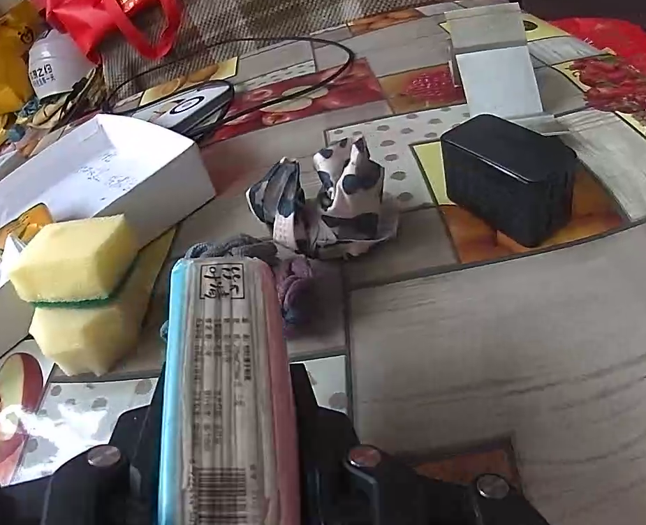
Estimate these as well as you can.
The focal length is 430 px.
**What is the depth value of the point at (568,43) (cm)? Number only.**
33.6

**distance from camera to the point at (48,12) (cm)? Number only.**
59.4

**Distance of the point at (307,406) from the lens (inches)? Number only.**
3.8

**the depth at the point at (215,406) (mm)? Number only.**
80

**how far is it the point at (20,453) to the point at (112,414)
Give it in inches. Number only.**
2.3

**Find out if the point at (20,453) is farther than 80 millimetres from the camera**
Yes

